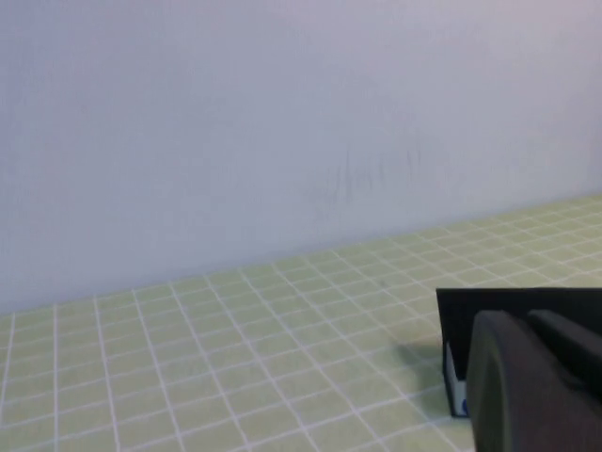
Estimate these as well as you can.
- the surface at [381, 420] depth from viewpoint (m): 0.45
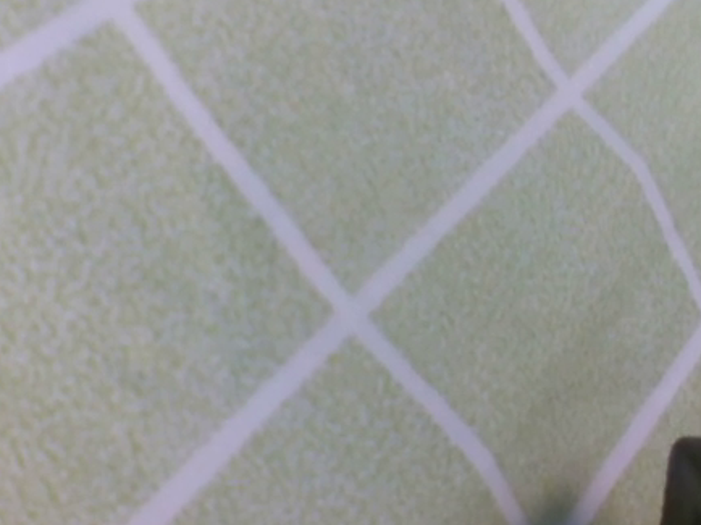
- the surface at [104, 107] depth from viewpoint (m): 0.09
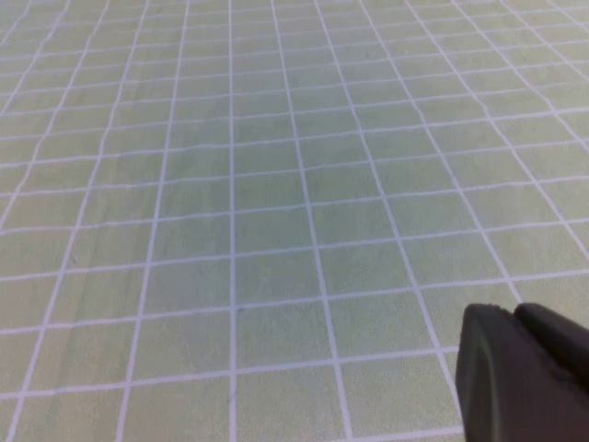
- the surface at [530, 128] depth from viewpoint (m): 0.42
